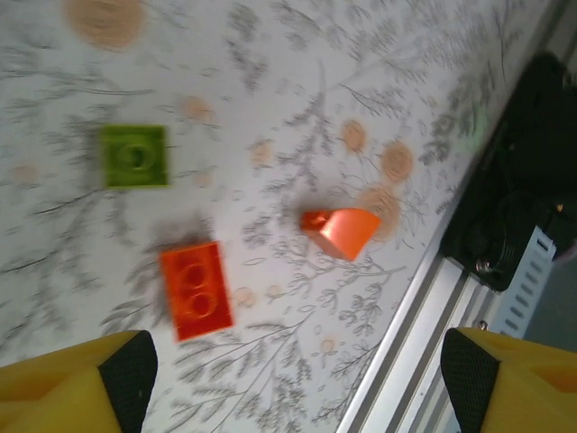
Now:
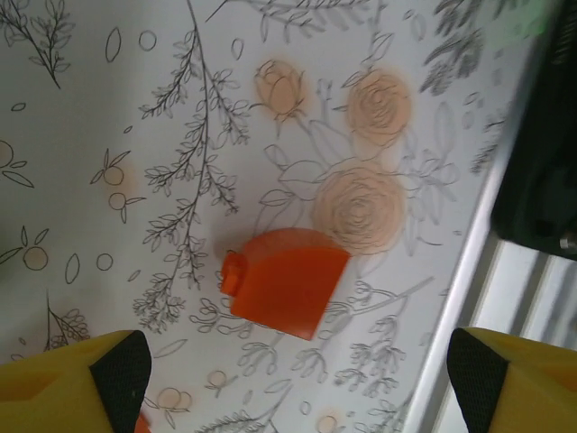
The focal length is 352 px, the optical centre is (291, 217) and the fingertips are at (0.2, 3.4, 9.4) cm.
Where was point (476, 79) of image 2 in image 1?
[445, 164]
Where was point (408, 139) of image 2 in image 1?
[408, 183]
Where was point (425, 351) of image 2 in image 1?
[393, 314]
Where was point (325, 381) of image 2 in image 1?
[334, 314]
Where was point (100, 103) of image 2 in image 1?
[265, 111]
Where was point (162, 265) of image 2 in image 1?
[267, 208]
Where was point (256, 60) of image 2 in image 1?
[345, 117]
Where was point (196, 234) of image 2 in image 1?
[290, 196]
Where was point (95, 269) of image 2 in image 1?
[230, 198]
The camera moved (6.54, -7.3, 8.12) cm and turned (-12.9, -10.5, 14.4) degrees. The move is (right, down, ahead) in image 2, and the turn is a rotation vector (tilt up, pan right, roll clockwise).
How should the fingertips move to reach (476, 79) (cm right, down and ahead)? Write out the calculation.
In image 1: (445, 164)
Lens distortion: small
Without the rotation = (445, 164) rotated by (12.9, 10.5, -14.4) degrees = (512, 14)
Shift in y = 14 - 79 = -65 px
Pixels from centre = 14 - 217 = -203 px
Depth = (focal length × move down - pixels from centre × move ahead) / shift = (352 × (-7.3) - (-203) × 8.12) / (-65) = (-2569.6 - (-1648.36)) / (-65) = -921.24 / (-65) = 14.2 cm
Right of the camera = (x - centre x) × depth / focal length = (476 - 291) × 14.2 / 352 = 7.5 cm
Down from the camera = (y - centre y) × depth / focal length = (79 - 217) × 14.2 / 352 = -5.6 cm
From the fingertips = (right, down, depth) - fingertips = (7.5, -5.6, 14.2) - (0.2, 3.4, 9.4) = (7.3, -9.0, 4.8) cm
Between the fingers? no
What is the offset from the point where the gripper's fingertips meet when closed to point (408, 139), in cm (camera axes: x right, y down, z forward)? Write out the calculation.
In image 1: (408, 183)
Lens distortion: small
Without the rotation = (408, 183) rotated by (12.9, 10.5, -14.4) degrees = (470, 52)
Shift in y = 52 - 139 = -87 px
Pixels from centre = 52 - 217 = -165 px
Depth = (focal length × move down - pixels from centre × move ahead) / shift = (352 × (-7.3) - (-165) × 8.12) / (-87) = (-2569.6 - (-1339.8)) / (-87) = -1229.8 / (-87) = 14.1 cm
Right of the camera = (x - centre x) × depth / focal length = (408 - 291) × 14.1 / 352 = 4.7 cm
Down from the camera = (y - centre y) × depth / focal length = (139 - 217) × 14.1 / 352 = -3.1 cm
From the fingertips = (right, down, depth) - fingertips = (4.7, -3.1, 14.1) - (0.2, 3.4, 9.4) = (4.5, -6.5, 4.7) cm
Between the fingers? no
